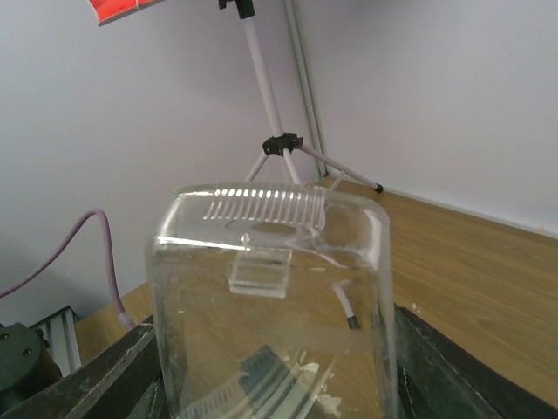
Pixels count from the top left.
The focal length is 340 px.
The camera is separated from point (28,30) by 54 centimetres.
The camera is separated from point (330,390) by 7 centimetres.
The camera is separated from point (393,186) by 82 centimetres.
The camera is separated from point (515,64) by 50 centimetres.
